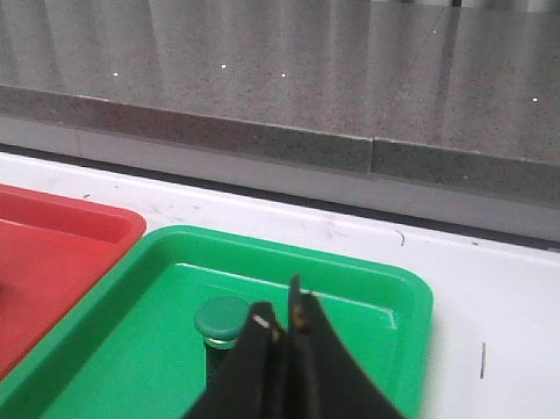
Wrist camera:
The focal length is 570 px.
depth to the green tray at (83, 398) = 39.8 centimeters
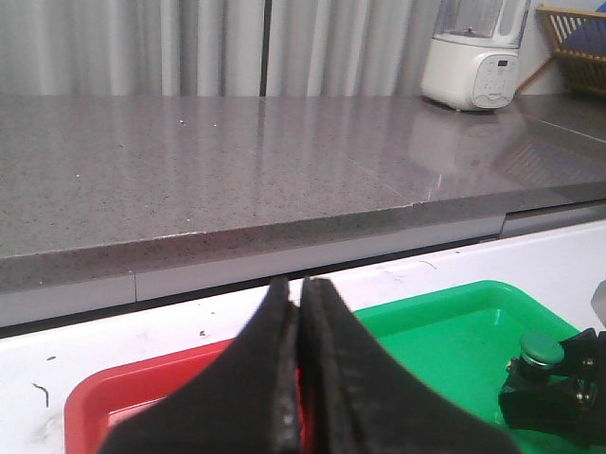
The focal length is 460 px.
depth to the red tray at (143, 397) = 42.2 centimeters
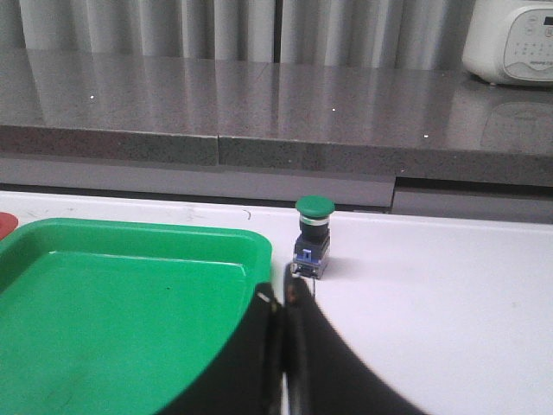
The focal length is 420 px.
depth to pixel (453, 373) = 32.1 centimeters
